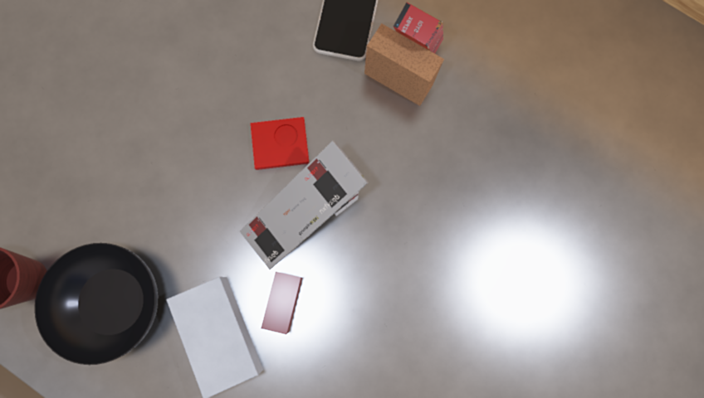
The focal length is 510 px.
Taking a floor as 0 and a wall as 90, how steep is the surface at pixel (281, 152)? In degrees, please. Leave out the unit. 0
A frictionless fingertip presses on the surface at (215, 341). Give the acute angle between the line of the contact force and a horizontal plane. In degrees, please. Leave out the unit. 90
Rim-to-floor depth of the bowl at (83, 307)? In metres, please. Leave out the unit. 0.04
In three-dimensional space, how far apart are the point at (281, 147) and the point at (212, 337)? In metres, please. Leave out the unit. 0.26
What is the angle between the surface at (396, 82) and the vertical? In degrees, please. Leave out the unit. 0
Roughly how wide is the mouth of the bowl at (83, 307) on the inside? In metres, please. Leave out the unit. 0.14
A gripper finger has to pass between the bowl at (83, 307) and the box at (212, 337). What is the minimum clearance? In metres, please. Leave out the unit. 0.01
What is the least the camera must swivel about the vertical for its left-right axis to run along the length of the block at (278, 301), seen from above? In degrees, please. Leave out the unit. 77
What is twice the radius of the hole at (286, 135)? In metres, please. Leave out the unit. 0.03
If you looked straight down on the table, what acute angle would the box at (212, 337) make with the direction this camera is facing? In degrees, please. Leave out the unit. 28
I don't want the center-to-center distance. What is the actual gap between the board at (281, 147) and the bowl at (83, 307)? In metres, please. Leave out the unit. 0.18
